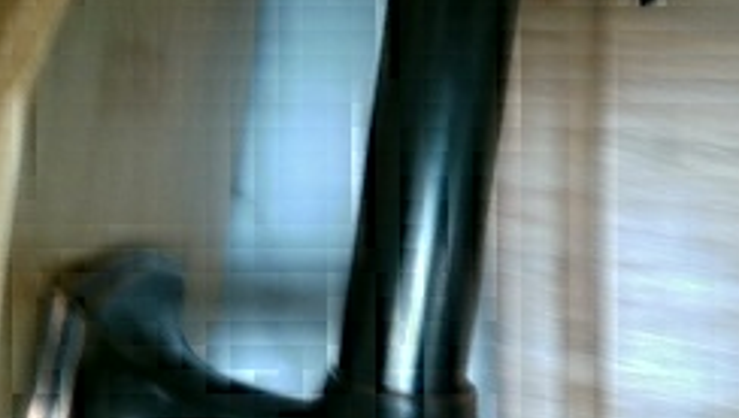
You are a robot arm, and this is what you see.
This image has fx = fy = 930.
Input: How far into the scene is the point at (646,243), counting from the camera?
A. 20.3 cm B. 43.3 cm
Output: A.
Input: Tell me the distance from the viewpoint to the point at (319,249).
A. 22.9 cm B. 98.9 cm C. 47.5 cm D. 11.0 cm
Output: A.
Input: How far away does the point at (310,328) sit from the point where this was shot?
A. 22.9 cm B. 12.0 cm C. 6.3 cm D. 3.3 cm
Output: A.
Input: Depth of the point at (564,404) from the viewer?
A. 44.3 cm B. 20.7 cm
Output: B.
Input: What's the distance from my viewpoint to the point at (664,255)?
A. 14.4 cm B. 39.7 cm C. 20.2 cm D. 28.3 cm
Output: C.
Input: what depth is the point at (583,195) at
A. 89.3 cm B. 20.5 cm C. 42.8 cm
Output: B.
Input: the depth at the point at (358,122)?
A. 36.6 cm B. 59.1 cm C. 22.7 cm D. 14.0 cm
Output: C.
